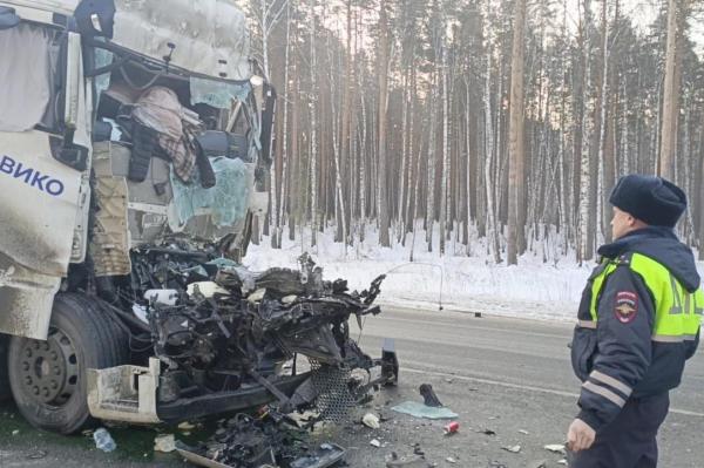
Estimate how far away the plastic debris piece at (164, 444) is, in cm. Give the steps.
Edge pixels: (154, 443), (175, 443)
True size ≈ 15.2 cm
Size in pixels = 175 - 154 = 21 px
Focal length ≈ 650 px
Distance = focal length * true size / size in pixels = 650 * 15.2 / 21 = 470.5 cm
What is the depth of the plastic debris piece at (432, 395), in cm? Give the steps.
Edge pixels: (421, 383), (435, 407)
True size ≈ 24.4 cm
Size in pixels = sqrt((435 - 421)^2 + (407 - 383)^2) = 28 px
Distance = focal length * true size / size in pixels = 650 * 24.4 / 28 = 566.4 cm
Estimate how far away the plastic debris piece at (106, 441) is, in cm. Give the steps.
Edge pixels: (96, 429), (111, 452)
True size ≈ 19.3 cm
Size in pixels = sqrt((111 - 96)^2 + (452 - 429)^2) = 27 px
Distance = focal length * true size / size in pixels = 650 * 19.3 / 27 = 464.6 cm
